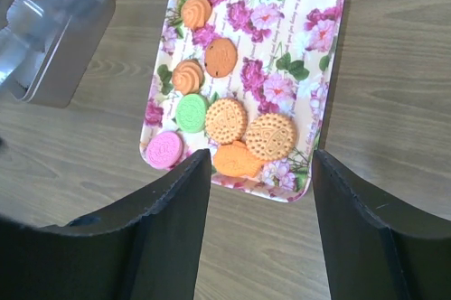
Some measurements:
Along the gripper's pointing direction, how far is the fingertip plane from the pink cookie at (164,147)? 14.4 centimetres
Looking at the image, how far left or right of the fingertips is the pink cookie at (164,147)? 10.6 centimetres to the left
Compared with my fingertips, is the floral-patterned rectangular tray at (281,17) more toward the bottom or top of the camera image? top
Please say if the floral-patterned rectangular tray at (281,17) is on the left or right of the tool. right
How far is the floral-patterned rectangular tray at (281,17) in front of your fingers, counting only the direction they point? 22.8 centimetres
